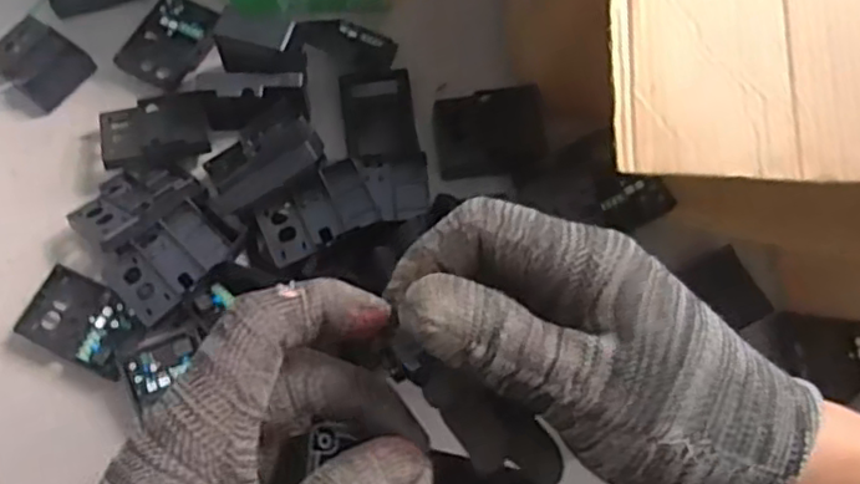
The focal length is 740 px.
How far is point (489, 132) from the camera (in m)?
0.872
